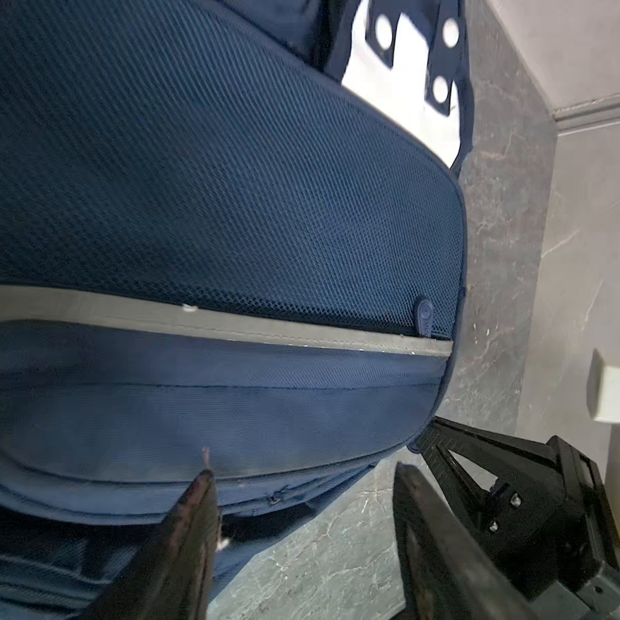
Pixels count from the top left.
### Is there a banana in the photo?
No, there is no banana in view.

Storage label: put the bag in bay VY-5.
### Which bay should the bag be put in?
The bag should be put in bay VY-5.

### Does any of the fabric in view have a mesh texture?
Yes, it does.

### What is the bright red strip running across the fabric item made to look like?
The strip running across the fabric item isn't bright red; it is a plain grey band.

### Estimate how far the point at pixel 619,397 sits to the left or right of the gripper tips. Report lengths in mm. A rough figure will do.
147 mm to the right

